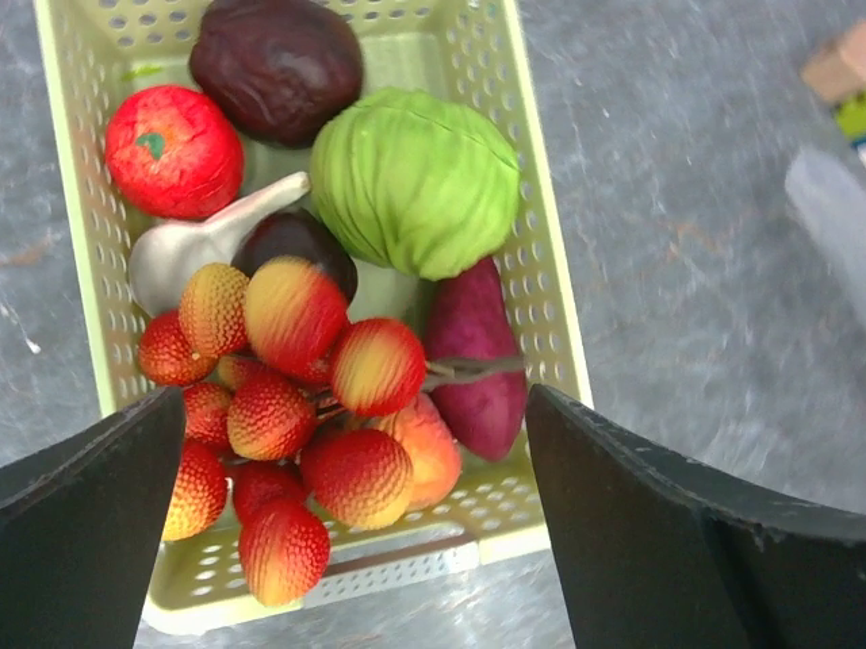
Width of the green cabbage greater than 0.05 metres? Yes
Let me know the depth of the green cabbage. ~0.241 metres
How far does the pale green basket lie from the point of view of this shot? ~0.340 metres
